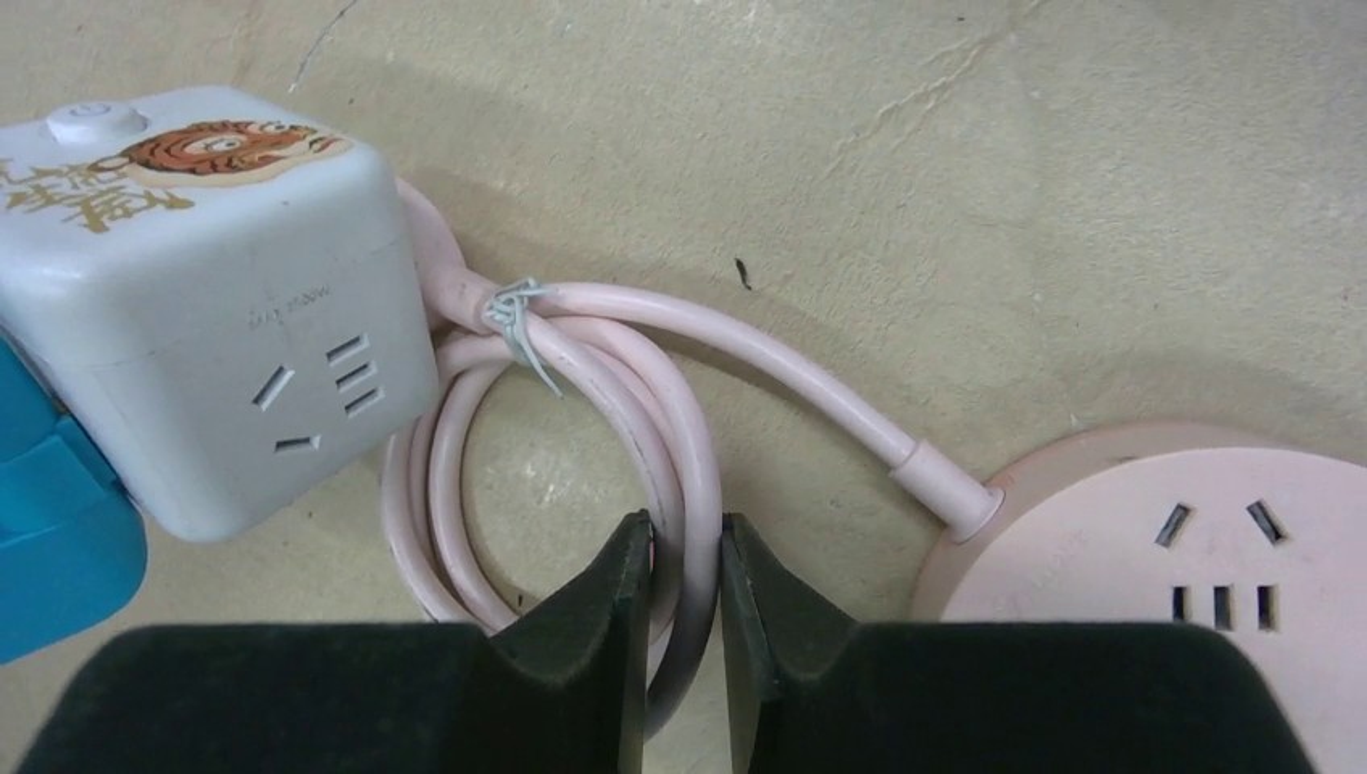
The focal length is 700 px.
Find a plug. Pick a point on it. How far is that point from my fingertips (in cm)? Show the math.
Where the fingertips would meet: pixel (687, 521), depth ≈ 14.8 cm
Plug: pixel (211, 299), depth ≈ 10.4 cm
Forward = object depth - fingertip depth = 10.4 - 14.8 = -4.4 cm
Right of the fingertips ≈ -7.1 cm
Down from the fingertips ≈ -4.1 cm
Straight-line distance = √(forward² + right² + down²) = √((-4.4)² + (-7.1)² + (-4.1)²) = 9.3 cm
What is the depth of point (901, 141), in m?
0.147
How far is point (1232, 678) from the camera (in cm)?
3.2
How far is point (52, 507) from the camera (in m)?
0.109
